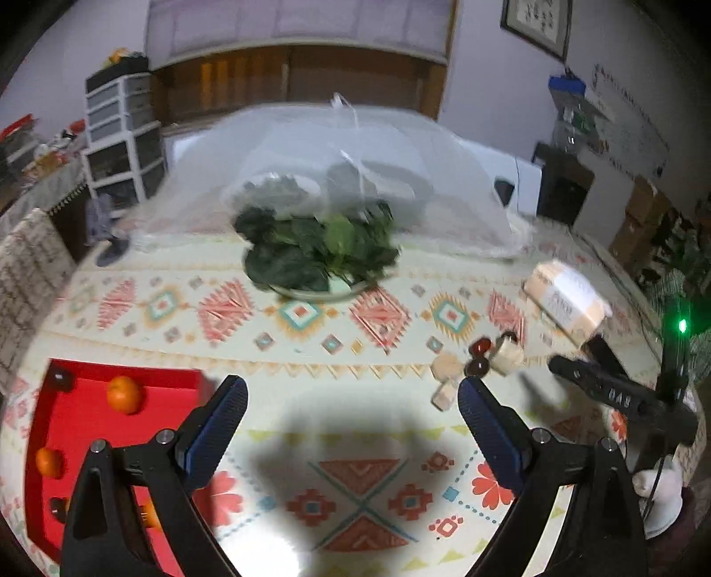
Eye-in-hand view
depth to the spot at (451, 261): 41.3 cm
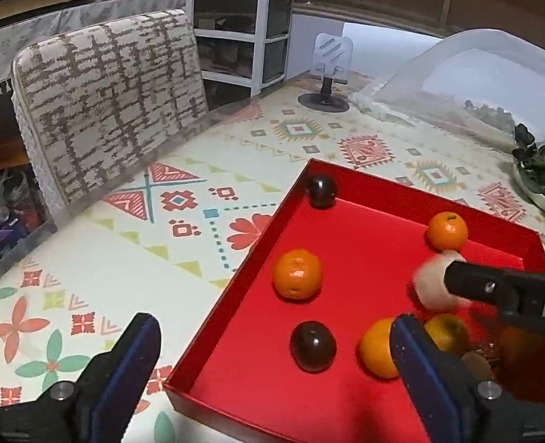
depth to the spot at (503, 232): 27.1 cm
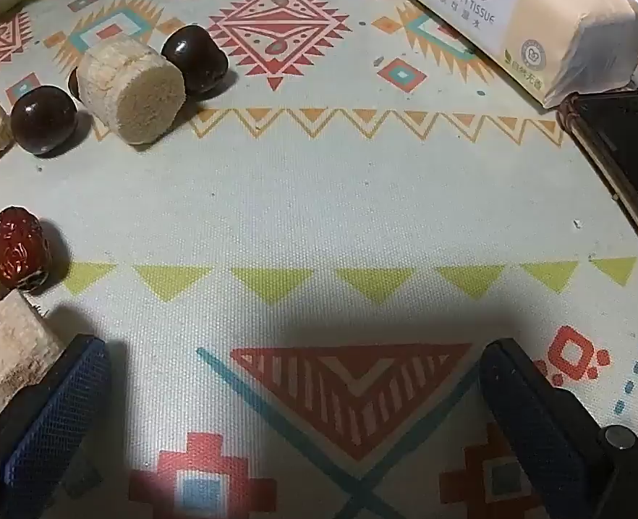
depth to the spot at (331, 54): 18.6 cm
